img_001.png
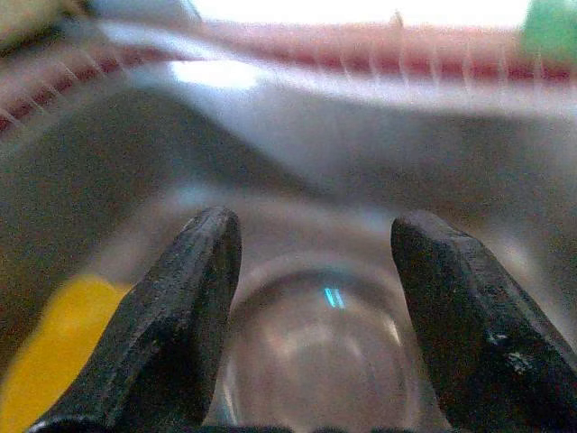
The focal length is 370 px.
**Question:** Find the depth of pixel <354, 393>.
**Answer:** 23.8cm

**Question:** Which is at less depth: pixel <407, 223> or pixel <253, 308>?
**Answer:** Pixel <407, 223>

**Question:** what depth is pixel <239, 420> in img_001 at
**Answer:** 23.2cm

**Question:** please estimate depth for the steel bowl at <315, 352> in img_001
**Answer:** 25.9cm

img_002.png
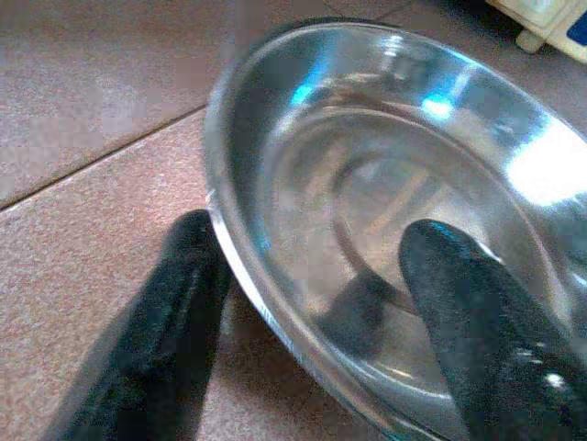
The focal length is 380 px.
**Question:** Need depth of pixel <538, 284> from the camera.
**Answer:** 15.3cm

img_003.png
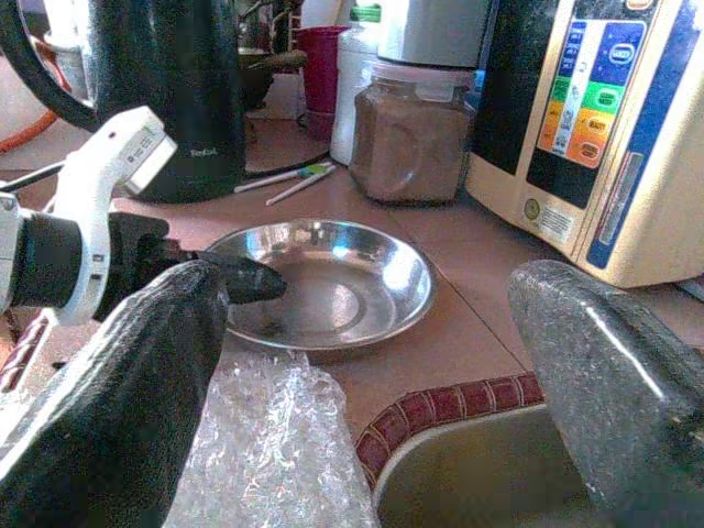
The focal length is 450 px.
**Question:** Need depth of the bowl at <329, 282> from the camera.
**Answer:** 34.3cm

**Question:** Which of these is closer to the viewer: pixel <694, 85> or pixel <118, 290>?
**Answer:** Pixel <118, 290>

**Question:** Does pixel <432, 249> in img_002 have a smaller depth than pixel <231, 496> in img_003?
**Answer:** Yes

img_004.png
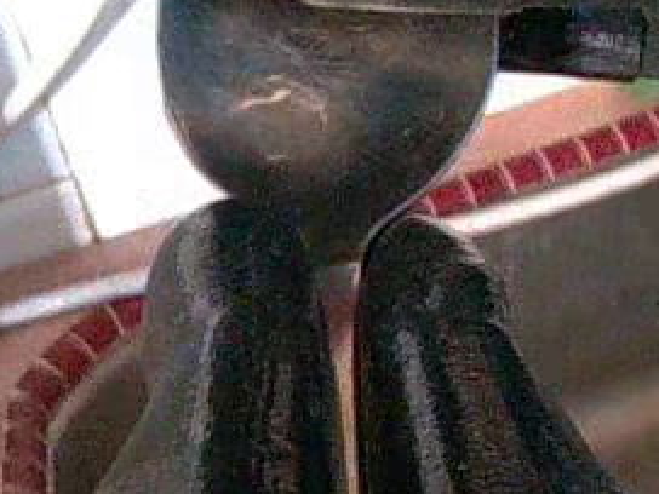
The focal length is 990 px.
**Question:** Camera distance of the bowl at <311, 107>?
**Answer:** 10.9cm

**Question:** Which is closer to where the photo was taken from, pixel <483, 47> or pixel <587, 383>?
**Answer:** Pixel <483, 47>

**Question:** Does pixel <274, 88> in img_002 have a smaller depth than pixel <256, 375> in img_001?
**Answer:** Yes

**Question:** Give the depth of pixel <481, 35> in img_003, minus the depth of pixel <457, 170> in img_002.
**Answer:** 27.0cm

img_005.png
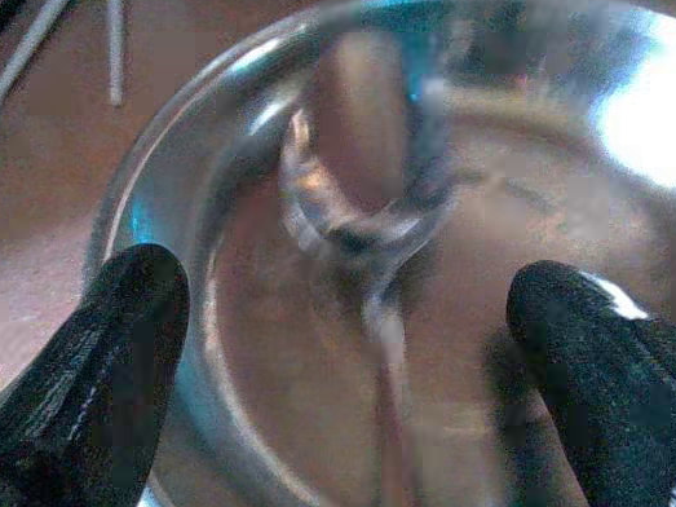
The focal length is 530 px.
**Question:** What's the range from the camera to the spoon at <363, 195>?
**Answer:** 12.0cm

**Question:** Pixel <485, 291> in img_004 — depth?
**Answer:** 8.9cm

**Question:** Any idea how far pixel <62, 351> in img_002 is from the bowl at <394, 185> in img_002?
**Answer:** 12.8cm

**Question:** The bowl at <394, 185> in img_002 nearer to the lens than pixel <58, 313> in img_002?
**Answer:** No

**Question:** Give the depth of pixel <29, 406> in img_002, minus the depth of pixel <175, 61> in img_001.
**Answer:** -20.4cm

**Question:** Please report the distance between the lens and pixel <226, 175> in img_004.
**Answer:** 11.4cm

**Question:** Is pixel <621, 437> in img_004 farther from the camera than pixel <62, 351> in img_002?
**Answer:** Yes

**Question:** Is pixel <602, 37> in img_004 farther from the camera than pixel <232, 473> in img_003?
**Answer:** No

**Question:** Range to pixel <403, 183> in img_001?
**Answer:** 27.5cm

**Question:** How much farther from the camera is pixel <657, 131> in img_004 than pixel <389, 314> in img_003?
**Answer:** 14.7cm

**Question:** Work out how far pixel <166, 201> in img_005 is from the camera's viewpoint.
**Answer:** 13.3cm

